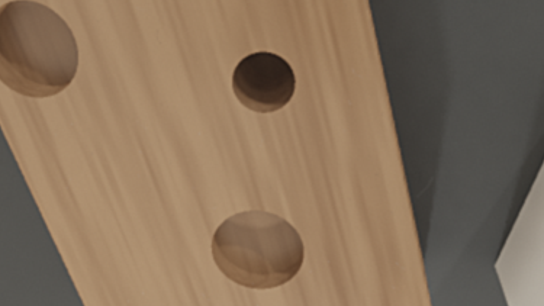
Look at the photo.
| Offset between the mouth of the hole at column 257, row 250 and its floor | 0.010 m |
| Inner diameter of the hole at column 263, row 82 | 0.021 m |
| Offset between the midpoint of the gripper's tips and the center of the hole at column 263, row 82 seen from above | 0.036 m |
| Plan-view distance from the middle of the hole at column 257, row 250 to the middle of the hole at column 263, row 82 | 0.064 m |
